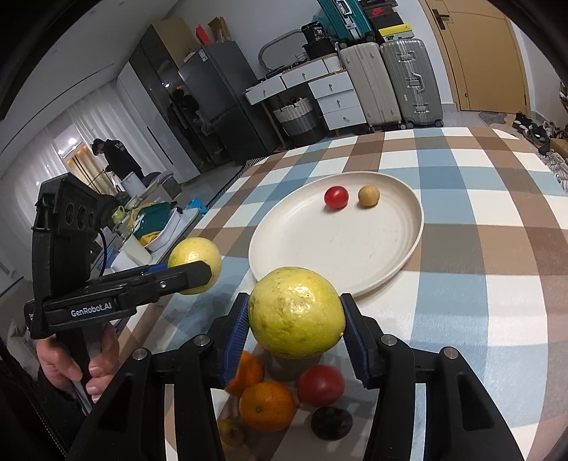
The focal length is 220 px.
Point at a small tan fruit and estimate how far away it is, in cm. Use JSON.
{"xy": [367, 195], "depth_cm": 24.6}
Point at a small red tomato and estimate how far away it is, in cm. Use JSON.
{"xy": [336, 196], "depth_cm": 26.5}
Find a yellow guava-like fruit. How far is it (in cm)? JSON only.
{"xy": [295, 311], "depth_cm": 9.5}
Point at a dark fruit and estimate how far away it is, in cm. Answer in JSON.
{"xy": [330, 421], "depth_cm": 10.1}
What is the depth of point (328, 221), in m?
0.268
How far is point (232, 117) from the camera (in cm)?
201.9
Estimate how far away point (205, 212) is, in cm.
136.6
